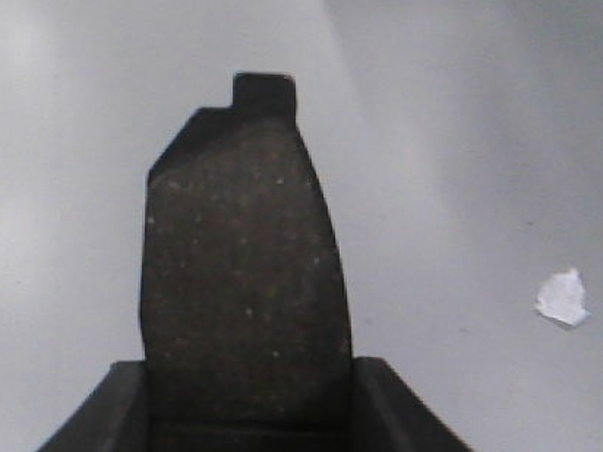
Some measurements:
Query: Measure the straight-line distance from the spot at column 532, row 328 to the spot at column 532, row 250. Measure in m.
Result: 0.17
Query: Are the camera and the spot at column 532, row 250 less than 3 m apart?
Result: Yes
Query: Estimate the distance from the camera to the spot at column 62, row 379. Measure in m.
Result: 1.23
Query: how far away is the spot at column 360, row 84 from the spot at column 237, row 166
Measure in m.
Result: 1.64
